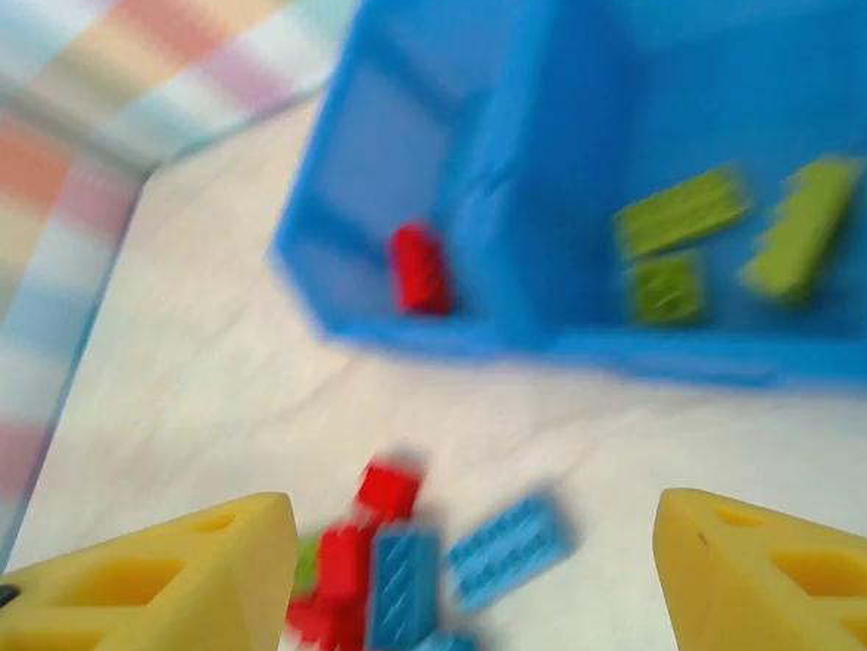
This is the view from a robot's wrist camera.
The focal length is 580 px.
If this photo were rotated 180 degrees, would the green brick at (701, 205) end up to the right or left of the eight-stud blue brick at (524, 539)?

left

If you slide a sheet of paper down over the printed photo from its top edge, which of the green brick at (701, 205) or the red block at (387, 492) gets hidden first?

the green brick

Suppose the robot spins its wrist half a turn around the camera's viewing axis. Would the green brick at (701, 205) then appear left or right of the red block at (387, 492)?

left

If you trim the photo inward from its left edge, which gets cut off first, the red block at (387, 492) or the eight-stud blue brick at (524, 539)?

the red block

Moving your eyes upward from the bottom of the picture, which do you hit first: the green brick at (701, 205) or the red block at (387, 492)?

the red block

